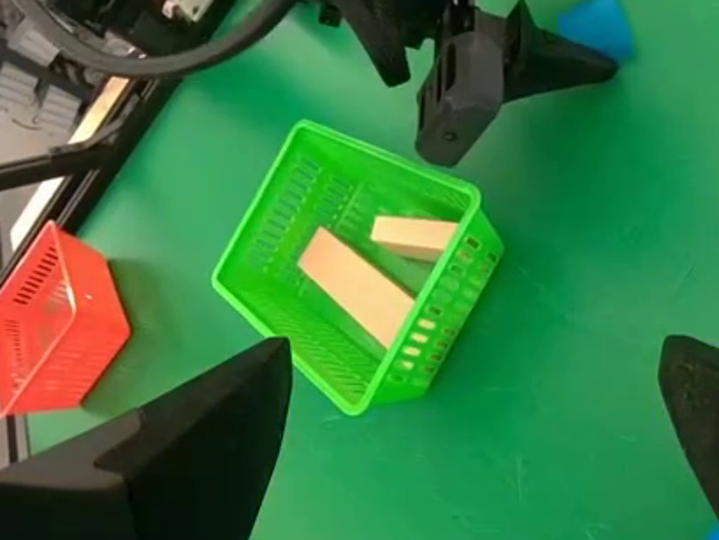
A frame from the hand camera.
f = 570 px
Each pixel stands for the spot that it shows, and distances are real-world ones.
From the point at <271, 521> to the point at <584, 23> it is 31.2 centimeters.
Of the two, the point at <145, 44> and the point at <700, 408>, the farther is the point at <145, 44>.
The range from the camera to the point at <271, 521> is 32.7 centimeters.
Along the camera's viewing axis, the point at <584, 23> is 26.8 centimeters out.
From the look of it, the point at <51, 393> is 48.4 centimeters from the camera.
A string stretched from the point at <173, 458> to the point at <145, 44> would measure 59.1 centimeters.
